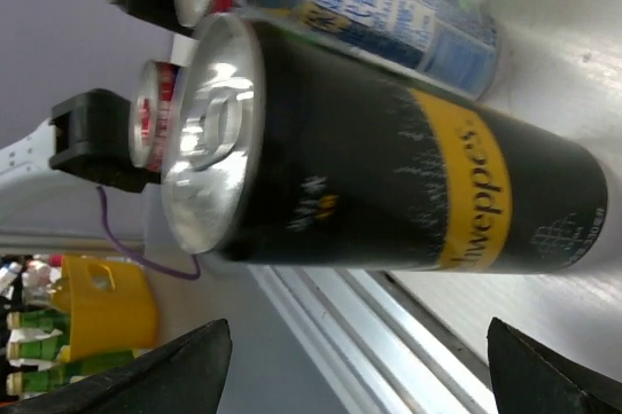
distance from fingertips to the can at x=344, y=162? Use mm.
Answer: 69
